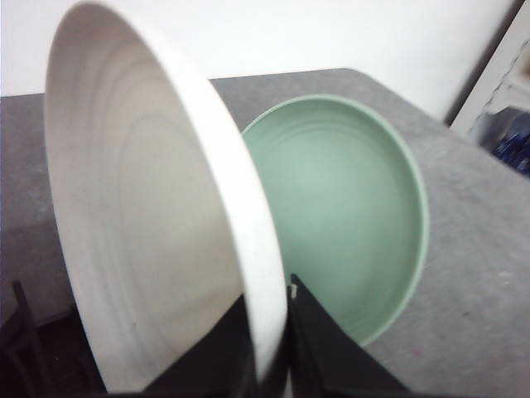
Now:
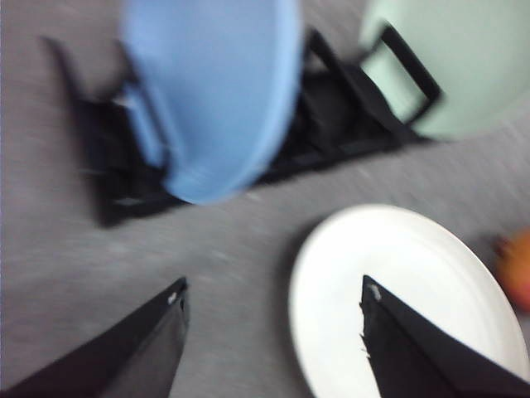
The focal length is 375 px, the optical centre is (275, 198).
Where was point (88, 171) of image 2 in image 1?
out of view
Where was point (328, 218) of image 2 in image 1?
out of view
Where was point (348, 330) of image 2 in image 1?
out of view
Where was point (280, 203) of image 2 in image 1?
out of view
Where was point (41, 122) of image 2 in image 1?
out of view
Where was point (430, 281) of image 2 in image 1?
out of view
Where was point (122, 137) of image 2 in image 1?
out of view
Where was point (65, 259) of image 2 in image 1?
out of view
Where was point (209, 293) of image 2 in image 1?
out of view
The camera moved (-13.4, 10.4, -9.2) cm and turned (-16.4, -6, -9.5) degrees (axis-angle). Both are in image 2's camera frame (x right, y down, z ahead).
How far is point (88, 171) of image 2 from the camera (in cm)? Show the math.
Same point in image 1: out of view, so can't triangulate
Estimated depth ≈ 23.6 cm
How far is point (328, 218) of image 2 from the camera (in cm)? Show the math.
Same point in image 1: out of view, so can't triangulate
Estimated depth ≈ 36.4 cm
